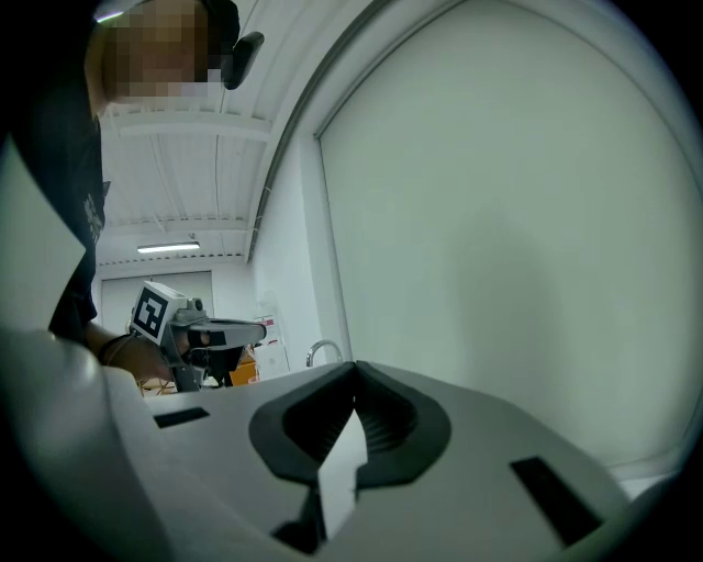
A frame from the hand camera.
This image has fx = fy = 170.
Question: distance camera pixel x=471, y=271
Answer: 16.8 in

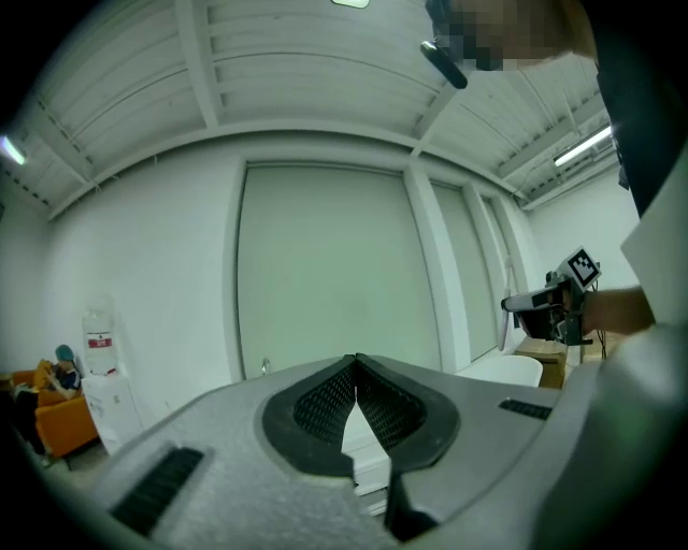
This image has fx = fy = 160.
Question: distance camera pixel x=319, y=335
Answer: 41.3 in

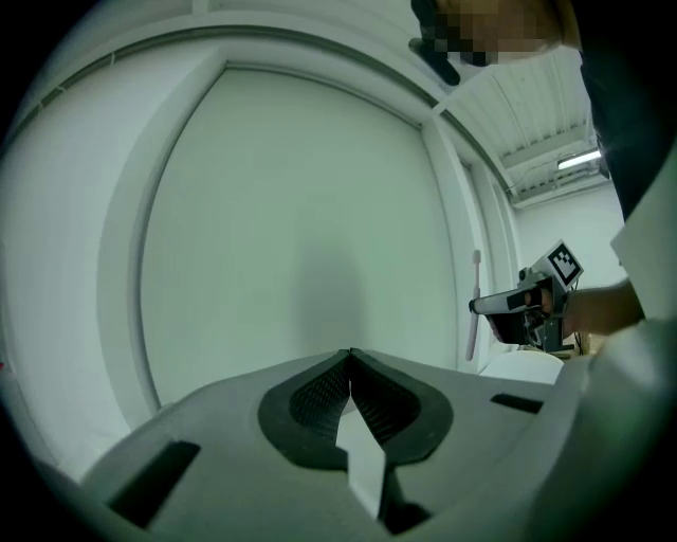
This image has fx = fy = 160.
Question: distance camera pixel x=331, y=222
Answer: 23.2 in

